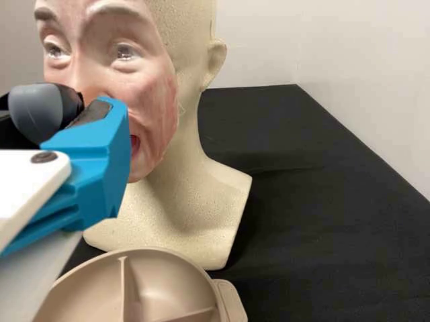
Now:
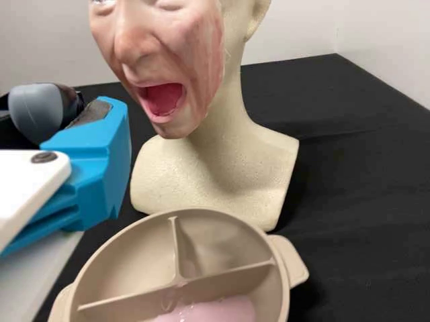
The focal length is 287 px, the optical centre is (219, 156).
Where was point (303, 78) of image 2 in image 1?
[265, 107]
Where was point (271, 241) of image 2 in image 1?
[215, 285]
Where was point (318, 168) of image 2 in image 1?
[270, 203]
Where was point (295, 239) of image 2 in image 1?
[241, 279]
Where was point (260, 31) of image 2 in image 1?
[227, 58]
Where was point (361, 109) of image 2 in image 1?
[314, 145]
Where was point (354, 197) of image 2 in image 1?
[299, 235]
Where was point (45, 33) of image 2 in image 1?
[7, 43]
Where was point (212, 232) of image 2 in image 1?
[162, 273]
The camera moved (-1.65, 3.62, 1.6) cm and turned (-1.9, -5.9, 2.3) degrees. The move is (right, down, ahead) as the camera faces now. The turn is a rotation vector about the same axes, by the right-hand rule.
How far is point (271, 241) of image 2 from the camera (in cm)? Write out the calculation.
Same point in image 1: (215, 285)
Lens distortion: small
Without the rotation = (215, 285) rotated by (1.9, 5.9, -2.3) degrees = (249, 274)
Shift in y = 274 - 241 = 33 px
Pixels from centre = 274 - 156 = 118 px
Depth = (focal length * move down - pixels from centre * move ahead) / shift = (287 * 3.62 - 118 * 1.6) / 33 = (1038.94 - 188.8) / 33 = 850.14 / 33 = 25.8 cm
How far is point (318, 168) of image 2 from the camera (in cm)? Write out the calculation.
Same point in image 1: (270, 203)
Lens distortion: small
Without the rotation = (270, 203) rotated by (1.9, 5.9, -2.3) degrees = (303, 192)
Shift in y = 192 - 168 = 24 px
Pixels from centre = 192 - 156 = 36 px
Depth = (focal length * move down - pixels from centre * move ahead) / shift = (287 * 3.62 - 36 * 1.6) / 24 = (1038.94 - 57.6) / 24 = 981.34 / 24 = 40.9 cm
